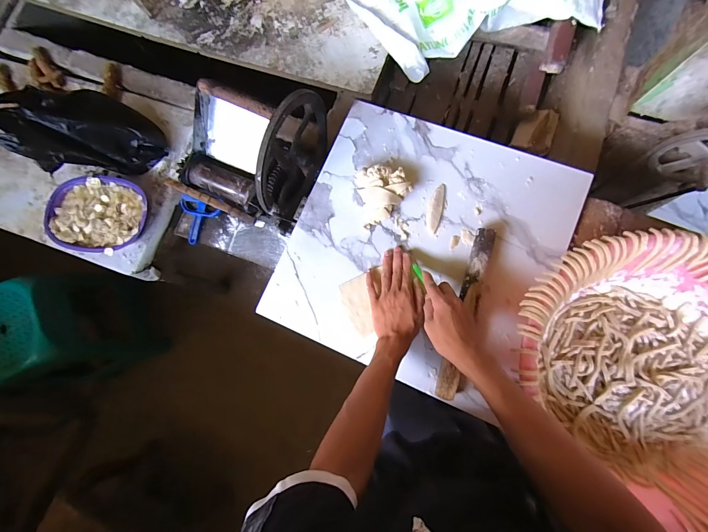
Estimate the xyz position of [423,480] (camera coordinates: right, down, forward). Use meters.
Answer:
(0.081, 0.252, 0.373)

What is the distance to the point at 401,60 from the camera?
877mm

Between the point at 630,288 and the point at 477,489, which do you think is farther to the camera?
the point at 630,288

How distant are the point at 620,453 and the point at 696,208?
1465mm

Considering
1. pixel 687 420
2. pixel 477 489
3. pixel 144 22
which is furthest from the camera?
pixel 144 22

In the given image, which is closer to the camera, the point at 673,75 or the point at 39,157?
the point at 673,75

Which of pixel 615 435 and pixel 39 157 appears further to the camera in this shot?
pixel 39 157

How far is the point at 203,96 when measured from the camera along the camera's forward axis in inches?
25.54

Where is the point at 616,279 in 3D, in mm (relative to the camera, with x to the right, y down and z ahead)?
(451, 23, 546)

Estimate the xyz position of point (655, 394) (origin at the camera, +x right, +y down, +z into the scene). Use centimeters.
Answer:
(48.2, 20.6, 50.7)

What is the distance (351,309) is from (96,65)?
125.6 centimetres

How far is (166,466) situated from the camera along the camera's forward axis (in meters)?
1.400

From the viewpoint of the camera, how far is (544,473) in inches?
13.57

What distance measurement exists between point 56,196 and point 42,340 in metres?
0.513

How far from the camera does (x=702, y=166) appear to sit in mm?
726

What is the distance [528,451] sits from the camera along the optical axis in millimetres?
362

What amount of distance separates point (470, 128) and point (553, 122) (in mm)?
241

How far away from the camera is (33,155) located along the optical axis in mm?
795

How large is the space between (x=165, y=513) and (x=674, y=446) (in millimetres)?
1753

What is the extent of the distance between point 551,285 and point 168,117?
3.819ft

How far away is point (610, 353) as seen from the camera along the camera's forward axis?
53.4 cm

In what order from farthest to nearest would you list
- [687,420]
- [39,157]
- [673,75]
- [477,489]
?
[39,157], [673,75], [687,420], [477,489]

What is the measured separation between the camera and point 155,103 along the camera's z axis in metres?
1.042
